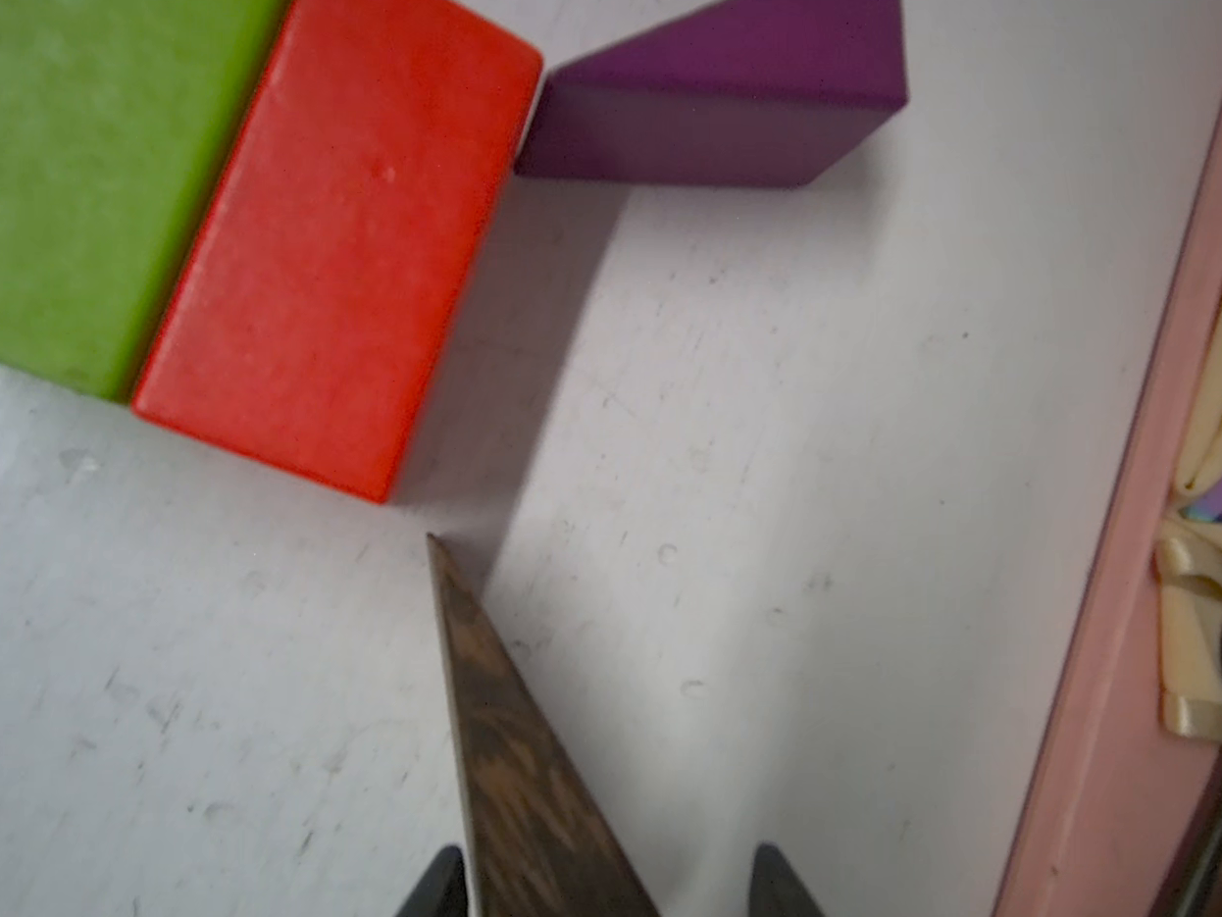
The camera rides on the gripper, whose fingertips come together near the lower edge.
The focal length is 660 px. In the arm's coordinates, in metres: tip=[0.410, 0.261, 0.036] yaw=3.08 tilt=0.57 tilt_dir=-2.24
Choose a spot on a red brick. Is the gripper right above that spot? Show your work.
Red brick: at (337, 219)
Spot straight below the gripper: (615, 881)
Error right in the picture: about -0.037 m
Error up in the picture: about 0.082 m
Picture right, in the arm's axes = (cos(yaw), sin(yaw)) = (cos(3.08), sin(3.08)) = (-0.998, 0.062)
Picture up, in the arm's axes = (-sin(yaw), cos(yaw)) = (-0.062, -0.998)
Move = error right * picture right + error up * picture up = -0.037 * (-0.998, 0.062) + 0.082 * (-0.062, -0.998) = (0.032, -0.084) m
Target = tip + move = (0.410, 0.261) + (0.032, -0.084) = (0.442, 0.177) m
Length of the move = sqrt(0.032^2 + (-0.084)^2) = 0.090 m
Lined up (within 0.02 m)? 0.090 >= 0.02, so no
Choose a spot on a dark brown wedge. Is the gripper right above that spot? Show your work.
Dark brown wedge: at (529, 817)
Spot straight below the gripper: (615, 881)
Error right in the picture: about -0.014 m
Error up in the picture: about 0.012 m
Picture right, in the arm's axes = (cos(yaw), sin(yaw)) = (cos(3.08), sin(3.08)) = (-0.998, 0.062)
Picture up, in the arm's axes = (-sin(yaw), cos(yaw)) = (-0.062, -0.998)
Move = error right * picture right + error up * picture up = -0.014 * (-0.998, 0.062) + 0.012 * (-0.062, -0.998) = (0.013, -0.013) m
Target = tip + move = (0.410, 0.261) + (0.013, -0.013) = (0.423, 0.248) m
Length of the move = sqrt(0.013^2 + (-0.013)^2) = 0.018 m
Lined up (within 0.02 m)? 0.018 < 0.02, so yes
